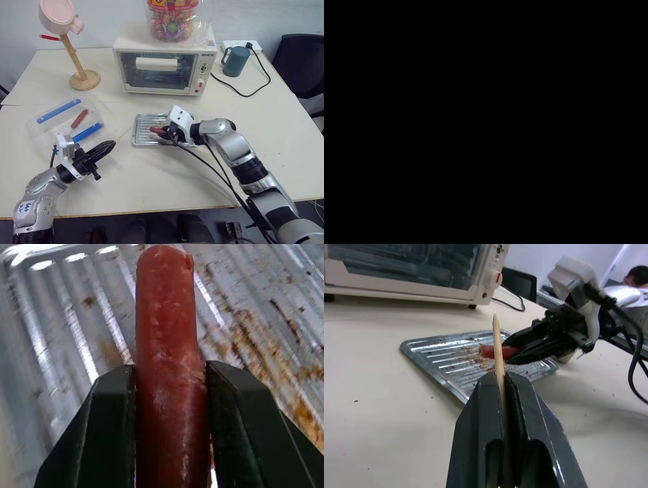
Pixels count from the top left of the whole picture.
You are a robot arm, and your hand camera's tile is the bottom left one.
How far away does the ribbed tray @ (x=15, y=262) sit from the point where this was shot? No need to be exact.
15 centimeters from the camera.
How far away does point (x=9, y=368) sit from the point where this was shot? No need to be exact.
13 centimeters from the camera.
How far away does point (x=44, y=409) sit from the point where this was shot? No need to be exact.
13 centimeters from the camera.
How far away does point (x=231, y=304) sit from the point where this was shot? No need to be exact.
16 centimeters from the camera.
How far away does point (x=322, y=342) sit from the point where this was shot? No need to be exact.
16 centimeters from the camera.
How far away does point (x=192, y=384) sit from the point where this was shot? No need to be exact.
9 centimeters from the camera.
